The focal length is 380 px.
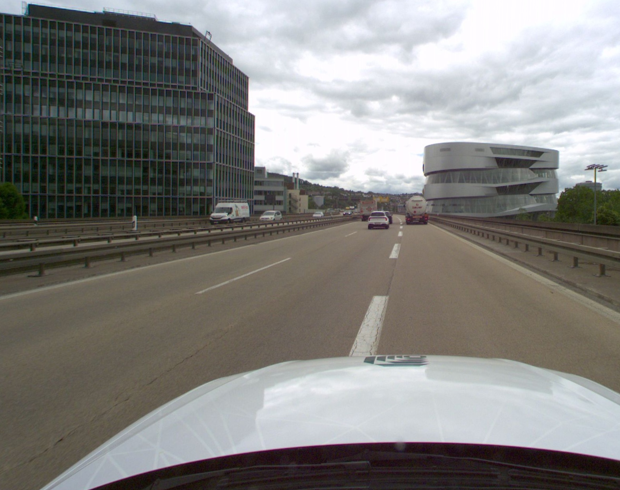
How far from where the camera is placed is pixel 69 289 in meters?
9.45

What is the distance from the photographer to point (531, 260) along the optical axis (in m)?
10.1

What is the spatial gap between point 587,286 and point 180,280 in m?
8.84

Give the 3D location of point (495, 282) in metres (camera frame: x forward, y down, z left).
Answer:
(7.60, 0.81, -3.97)

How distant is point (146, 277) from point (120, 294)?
2.21m

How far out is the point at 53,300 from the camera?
8329 mm

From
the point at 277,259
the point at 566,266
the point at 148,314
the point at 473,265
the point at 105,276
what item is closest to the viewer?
the point at 148,314

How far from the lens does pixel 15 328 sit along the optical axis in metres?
6.47

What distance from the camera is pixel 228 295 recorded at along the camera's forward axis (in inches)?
308

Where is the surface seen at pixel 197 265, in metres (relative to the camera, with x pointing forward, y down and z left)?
(12.65, 0.55, 3.21)

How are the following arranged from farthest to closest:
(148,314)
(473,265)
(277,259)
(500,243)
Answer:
(500,243) → (277,259) → (473,265) → (148,314)

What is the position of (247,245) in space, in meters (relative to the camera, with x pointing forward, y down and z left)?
(19.88, -0.04, 2.77)

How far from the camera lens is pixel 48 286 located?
1008cm

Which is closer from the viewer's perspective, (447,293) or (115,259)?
(447,293)

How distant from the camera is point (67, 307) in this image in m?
7.66

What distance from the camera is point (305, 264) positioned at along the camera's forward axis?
11.8m

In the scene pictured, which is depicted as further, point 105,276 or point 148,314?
point 105,276

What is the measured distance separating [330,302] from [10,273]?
866cm

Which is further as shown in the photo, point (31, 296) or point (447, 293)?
point (31, 296)

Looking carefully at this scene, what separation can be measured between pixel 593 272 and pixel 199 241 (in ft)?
53.1

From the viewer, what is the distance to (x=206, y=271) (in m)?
11.3

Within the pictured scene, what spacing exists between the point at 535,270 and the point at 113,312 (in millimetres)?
8901

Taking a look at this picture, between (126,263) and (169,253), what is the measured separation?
100 inches
